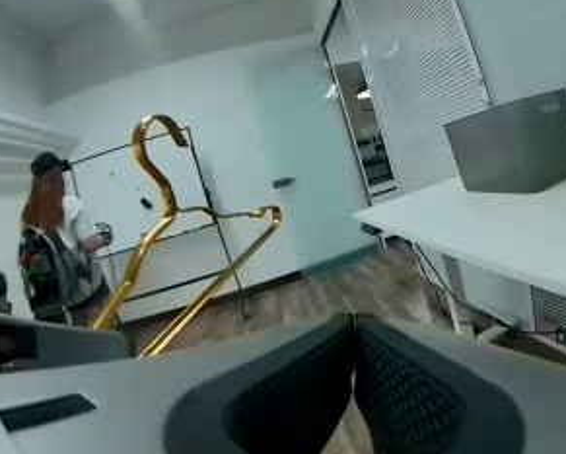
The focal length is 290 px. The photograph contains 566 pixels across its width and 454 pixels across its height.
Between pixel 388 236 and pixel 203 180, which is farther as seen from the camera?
pixel 388 236

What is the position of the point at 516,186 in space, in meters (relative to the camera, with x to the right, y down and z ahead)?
(0.597, -0.083, 0.601)

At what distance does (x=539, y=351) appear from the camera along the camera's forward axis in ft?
3.17

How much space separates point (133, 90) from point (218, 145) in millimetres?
1144

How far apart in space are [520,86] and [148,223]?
9.552 ft

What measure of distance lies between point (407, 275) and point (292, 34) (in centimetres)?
272.3

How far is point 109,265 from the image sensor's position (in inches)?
112.42

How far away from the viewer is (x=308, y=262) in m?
3.03

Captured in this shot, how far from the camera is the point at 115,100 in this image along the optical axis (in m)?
2.90

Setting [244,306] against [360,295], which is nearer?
[360,295]

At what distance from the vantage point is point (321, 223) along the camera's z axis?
2.98 m

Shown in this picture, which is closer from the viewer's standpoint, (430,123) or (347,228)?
(430,123)

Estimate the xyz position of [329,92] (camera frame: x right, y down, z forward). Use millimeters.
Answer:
(449, -1396, 2831)

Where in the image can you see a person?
[59,242]

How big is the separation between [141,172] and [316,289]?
191.3 cm

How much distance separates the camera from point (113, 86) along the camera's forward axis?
288.9 centimetres

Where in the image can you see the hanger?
(193,248)

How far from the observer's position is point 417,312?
5.723 feet

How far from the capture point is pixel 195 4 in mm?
2775
